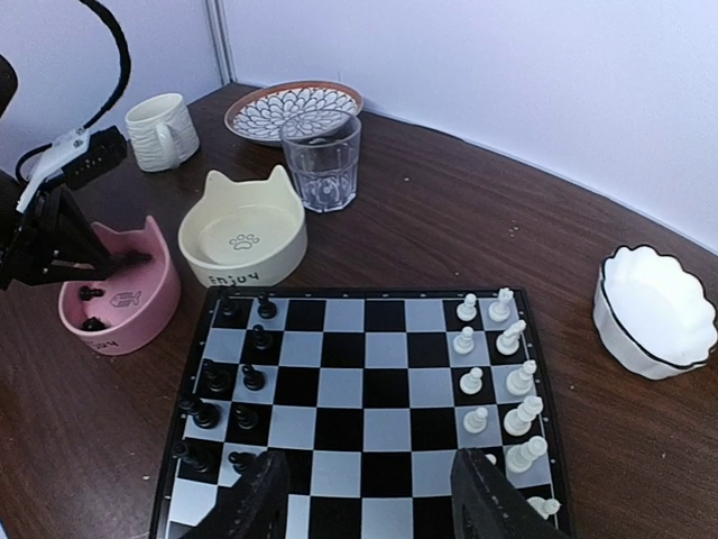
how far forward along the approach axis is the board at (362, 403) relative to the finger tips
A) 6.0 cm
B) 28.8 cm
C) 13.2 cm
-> C
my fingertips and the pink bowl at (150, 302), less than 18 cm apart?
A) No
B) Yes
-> A
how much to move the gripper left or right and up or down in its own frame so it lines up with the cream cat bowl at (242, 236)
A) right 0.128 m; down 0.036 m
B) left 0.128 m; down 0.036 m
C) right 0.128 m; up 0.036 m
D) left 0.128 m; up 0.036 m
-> B
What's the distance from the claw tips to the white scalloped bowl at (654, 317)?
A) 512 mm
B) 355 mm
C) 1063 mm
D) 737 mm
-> B
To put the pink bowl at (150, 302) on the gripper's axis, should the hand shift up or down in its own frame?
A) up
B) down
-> B
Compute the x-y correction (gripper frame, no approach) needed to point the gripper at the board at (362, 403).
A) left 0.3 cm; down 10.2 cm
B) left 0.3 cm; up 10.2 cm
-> A
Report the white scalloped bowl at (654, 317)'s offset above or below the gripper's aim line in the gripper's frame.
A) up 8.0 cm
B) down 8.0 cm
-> B
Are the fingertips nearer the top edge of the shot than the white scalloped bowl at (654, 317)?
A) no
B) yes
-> A
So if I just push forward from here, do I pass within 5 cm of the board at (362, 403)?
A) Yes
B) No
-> B
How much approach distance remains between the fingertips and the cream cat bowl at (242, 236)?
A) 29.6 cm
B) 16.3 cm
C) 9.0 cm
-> A
